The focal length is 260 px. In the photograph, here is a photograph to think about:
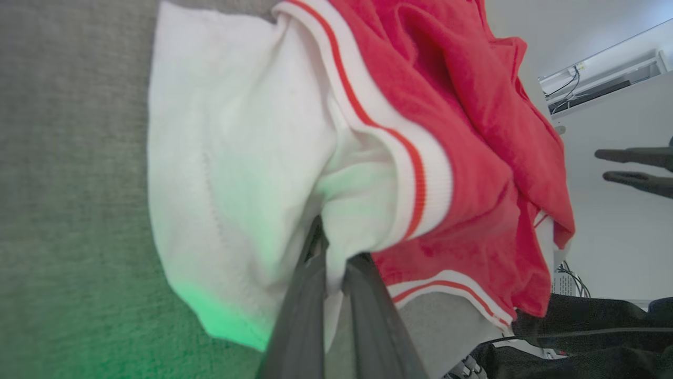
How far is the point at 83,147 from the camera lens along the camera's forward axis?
0.077 meters

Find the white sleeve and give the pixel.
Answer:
(237,174)

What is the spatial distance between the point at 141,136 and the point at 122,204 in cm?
2.3

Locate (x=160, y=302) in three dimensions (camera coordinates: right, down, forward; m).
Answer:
(-0.057, 0.041, 0.084)

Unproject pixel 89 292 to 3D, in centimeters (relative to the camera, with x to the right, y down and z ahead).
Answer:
(-7.2, 3.4, 7.4)

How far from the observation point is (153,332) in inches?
3.25

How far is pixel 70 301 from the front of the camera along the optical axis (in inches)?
2.81

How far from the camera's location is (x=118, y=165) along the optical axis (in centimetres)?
8.1

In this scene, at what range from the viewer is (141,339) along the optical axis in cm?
8.0

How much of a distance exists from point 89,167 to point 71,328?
47mm

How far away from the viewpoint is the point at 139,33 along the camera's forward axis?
0.295 ft

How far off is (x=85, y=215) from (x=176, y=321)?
4.4 cm

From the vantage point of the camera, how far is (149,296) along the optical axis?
0.082 metres

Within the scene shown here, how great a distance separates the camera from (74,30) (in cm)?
8.0

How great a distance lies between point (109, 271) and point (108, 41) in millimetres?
75
